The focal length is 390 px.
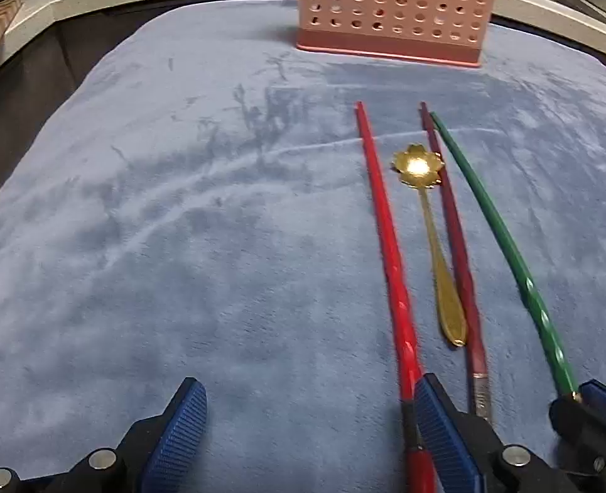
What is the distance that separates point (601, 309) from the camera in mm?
155

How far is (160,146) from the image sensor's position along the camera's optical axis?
23.0 cm

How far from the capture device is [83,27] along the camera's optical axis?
503 mm

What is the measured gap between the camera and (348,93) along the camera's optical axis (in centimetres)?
27.1

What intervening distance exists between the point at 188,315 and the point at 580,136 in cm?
31.9

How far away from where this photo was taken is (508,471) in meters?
0.064

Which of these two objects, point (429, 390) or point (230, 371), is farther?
point (230, 371)

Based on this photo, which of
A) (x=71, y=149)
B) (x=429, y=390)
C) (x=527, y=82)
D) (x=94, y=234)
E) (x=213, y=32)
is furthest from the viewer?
(x=213, y=32)

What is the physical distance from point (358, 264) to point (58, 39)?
677 mm

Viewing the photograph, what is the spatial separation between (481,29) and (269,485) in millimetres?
389

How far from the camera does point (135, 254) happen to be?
17.3 cm

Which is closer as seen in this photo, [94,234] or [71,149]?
[94,234]

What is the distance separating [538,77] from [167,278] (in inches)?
15.37

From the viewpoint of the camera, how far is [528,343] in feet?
0.482

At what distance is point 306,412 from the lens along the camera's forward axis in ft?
0.428

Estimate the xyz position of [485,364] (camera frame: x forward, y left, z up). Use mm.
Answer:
(138, -74, -46)

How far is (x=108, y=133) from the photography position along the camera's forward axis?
9.77 inches

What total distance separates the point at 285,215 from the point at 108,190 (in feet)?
0.351

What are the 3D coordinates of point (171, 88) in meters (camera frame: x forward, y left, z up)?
(0.286, 0.107, 0.131)

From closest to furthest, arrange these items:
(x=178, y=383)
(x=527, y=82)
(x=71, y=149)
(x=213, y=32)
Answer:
(x=178, y=383) → (x=71, y=149) → (x=527, y=82) → (x=213, y=32)

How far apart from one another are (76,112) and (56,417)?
267 millimetres

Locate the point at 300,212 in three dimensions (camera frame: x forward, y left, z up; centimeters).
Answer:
(19.1, 0.1, 1.7)
